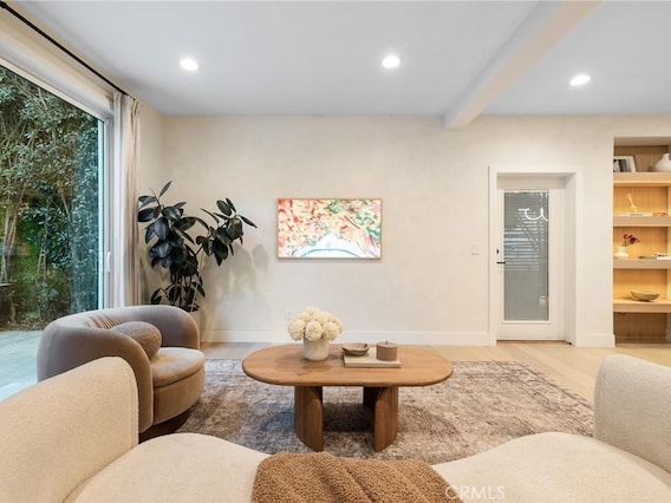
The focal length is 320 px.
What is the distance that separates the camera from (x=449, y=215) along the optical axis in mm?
3957

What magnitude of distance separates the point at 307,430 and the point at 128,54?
3.19 metres

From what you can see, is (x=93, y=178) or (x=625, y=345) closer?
(x=93, y=178)

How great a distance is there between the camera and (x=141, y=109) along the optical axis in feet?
11.3

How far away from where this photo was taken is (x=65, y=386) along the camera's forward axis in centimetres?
96

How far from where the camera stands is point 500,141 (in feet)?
12.9

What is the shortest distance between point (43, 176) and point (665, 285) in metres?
6.66

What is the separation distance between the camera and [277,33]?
7.75 ft

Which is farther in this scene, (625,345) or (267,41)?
(625,345)

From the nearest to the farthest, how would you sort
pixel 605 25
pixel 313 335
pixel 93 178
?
pixel 313 335 → pixel 605 25 → pixel 93 178

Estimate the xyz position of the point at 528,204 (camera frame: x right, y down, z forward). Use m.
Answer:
(2.44, -0.59, 4.08)

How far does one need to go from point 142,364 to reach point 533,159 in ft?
14.6

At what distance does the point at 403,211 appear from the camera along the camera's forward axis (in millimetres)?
3958

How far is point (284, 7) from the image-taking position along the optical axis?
82.4 inches

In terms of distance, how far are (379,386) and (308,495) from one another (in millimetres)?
900

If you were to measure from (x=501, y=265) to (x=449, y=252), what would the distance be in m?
0.70

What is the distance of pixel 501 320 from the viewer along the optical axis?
408 cm

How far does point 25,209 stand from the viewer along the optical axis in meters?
2.27

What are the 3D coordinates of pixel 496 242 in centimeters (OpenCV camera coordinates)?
(197, -11, 395)

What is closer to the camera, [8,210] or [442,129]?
[8,210]

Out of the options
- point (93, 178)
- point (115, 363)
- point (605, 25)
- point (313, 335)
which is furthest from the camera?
point (93, 178)

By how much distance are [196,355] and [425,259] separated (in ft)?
9.18

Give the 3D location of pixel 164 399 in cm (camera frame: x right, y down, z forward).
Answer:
(-100, 87, 185)
